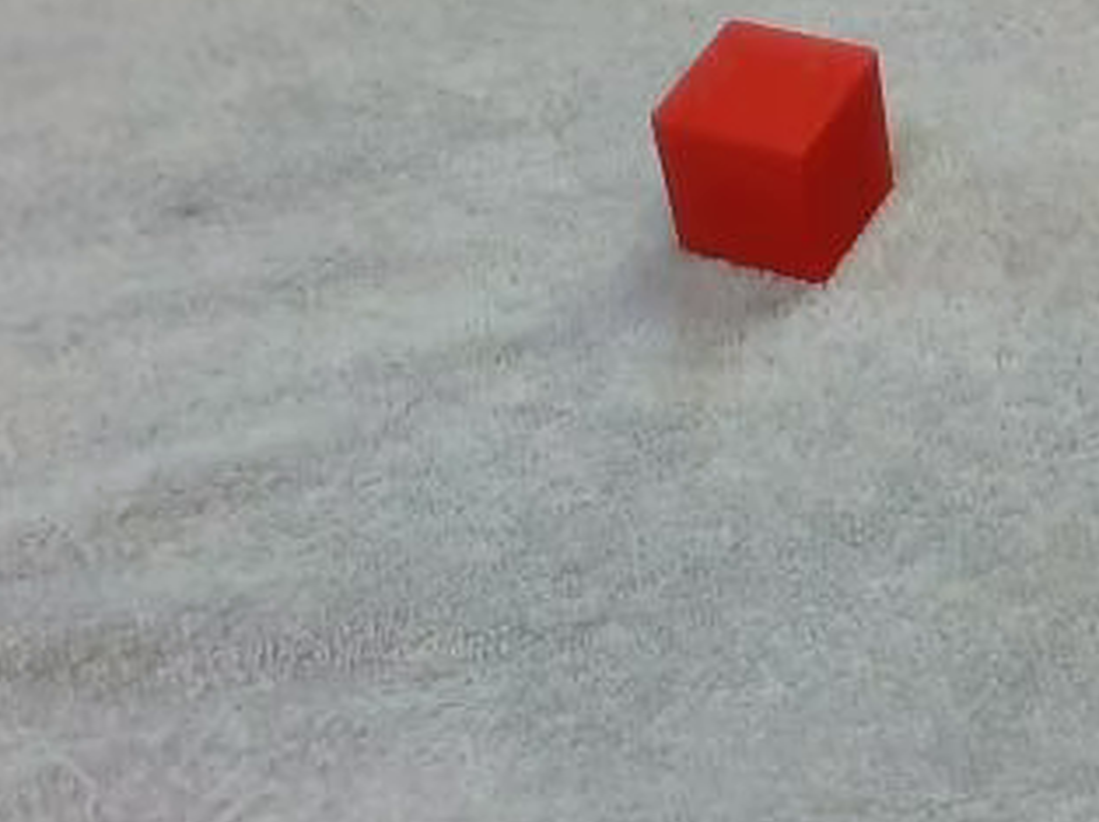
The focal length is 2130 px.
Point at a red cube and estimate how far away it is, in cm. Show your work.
Pixel: (771, 145)
Edge pixels: (749, 268), (796, 31)
Apparent size = sqrt((796 - 749)**2 + (268 - 31)**2) = 242 px
Actual size ~ 5.5 cm
Depth = focal length * actual size / apparent size = 2130 * 5.5 / 242 = 48.4 cm
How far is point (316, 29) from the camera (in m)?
0.588
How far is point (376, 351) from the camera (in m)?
0.497
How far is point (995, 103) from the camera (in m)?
0.533
